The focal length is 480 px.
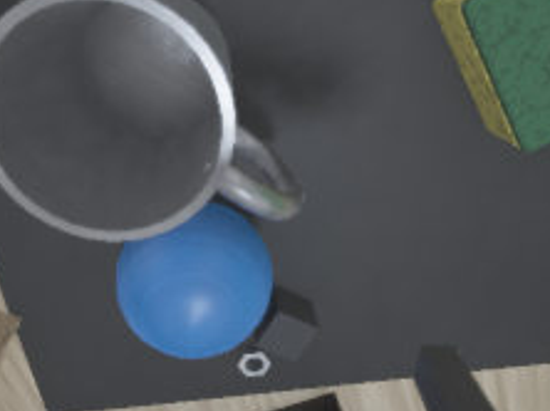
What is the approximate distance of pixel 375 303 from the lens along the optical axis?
26.6 centimetres

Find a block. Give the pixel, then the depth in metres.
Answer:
(286, 325), 0.237 metres

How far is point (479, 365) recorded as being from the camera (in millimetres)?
292

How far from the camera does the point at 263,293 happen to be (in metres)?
0.194

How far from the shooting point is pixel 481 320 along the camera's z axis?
0.910 feet

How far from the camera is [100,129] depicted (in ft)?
0.629

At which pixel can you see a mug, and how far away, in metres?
(117, 112), 0.204 metres

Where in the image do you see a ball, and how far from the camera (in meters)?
[196,283], 0.175 meters

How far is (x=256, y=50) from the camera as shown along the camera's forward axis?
0.204m

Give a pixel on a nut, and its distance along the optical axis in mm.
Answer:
(253,365), 272 mm
